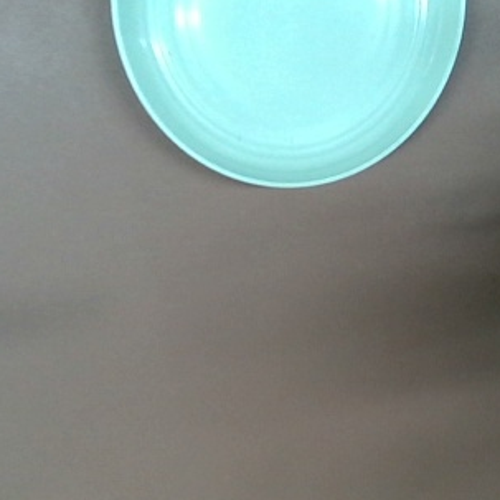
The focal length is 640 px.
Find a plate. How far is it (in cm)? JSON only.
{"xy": [289, 33], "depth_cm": 38.2}
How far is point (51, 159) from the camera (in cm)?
40.6
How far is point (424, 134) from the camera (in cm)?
41.4
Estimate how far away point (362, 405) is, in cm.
49.1
